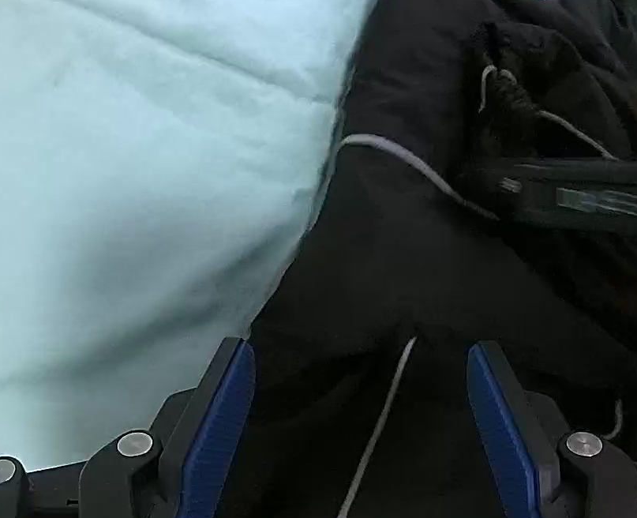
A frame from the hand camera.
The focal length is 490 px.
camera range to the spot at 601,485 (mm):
64
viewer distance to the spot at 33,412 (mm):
183
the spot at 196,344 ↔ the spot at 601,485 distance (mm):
176
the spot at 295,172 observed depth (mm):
255
